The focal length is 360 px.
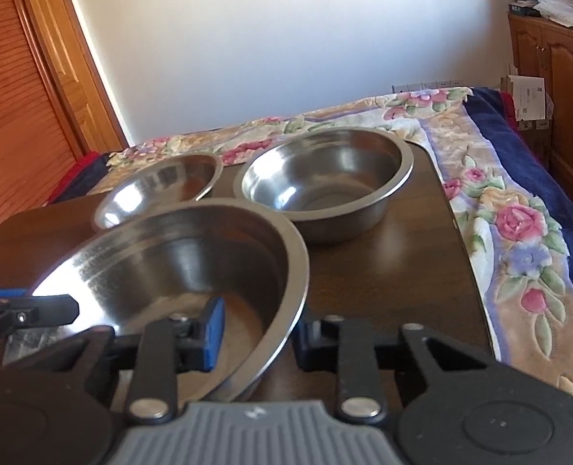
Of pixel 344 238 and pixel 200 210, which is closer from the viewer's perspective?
pixel 200 210

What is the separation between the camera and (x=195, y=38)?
1761 millimetres

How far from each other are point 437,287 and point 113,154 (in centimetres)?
142.3

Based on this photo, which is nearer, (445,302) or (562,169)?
(445,302)

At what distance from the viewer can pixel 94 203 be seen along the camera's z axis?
40.5 cm

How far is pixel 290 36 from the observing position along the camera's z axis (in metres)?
1.692

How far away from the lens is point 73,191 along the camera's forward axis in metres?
1.078

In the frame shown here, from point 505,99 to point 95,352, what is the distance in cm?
122.2

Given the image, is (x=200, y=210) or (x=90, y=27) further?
(x=90, y=27)

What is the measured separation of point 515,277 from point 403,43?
1572 mm

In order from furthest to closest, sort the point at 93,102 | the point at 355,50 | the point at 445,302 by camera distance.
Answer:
the point at 93,102 → the point at 355,50 → the point at 445,302

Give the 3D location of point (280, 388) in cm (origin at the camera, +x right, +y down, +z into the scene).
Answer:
(-0.2, 7.2, 15.5)

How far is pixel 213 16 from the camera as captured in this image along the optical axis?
5.487 feet

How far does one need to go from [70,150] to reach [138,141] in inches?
44.13

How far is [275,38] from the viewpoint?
1.710 meters

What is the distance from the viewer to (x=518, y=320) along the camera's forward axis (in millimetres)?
410

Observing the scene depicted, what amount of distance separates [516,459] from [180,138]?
4.844ft

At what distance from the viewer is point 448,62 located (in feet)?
5.297

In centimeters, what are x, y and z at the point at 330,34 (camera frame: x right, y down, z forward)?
(24.3, -102.4, 165.5)

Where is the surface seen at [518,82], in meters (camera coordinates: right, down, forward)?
(1.139, -0.703, 1.360)

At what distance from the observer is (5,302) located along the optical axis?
13.7 cm

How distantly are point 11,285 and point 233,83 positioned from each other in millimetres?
1842

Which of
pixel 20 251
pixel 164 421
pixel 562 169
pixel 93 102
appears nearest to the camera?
pixel 164 421
